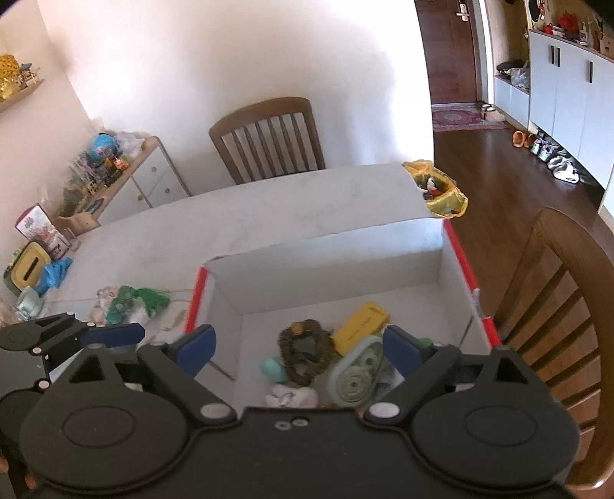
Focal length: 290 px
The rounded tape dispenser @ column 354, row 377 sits 10.2 in from the camera.
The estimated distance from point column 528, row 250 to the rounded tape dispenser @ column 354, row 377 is 16.1 in.
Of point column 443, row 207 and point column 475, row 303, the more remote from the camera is point column 443, row 207.
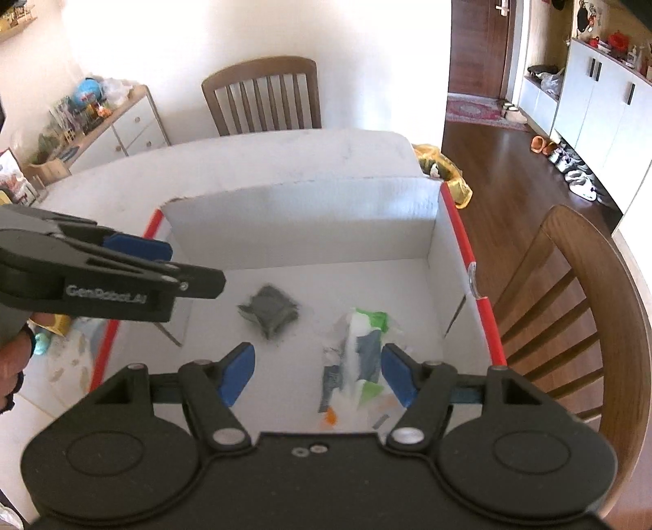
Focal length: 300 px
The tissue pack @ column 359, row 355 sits 8.5 in from the camera.
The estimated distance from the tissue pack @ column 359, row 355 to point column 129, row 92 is 57.0 in.
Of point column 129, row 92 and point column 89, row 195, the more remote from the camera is point column 129, row 92.
